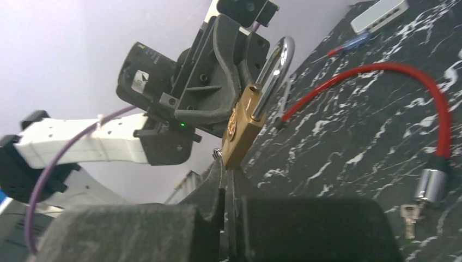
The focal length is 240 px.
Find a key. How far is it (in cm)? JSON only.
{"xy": [409, 210], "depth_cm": 29.0}
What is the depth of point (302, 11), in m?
0.704
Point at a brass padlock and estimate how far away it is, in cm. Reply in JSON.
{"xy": [245, 123], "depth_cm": 11.7}
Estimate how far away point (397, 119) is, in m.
0.375
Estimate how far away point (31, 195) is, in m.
0.358
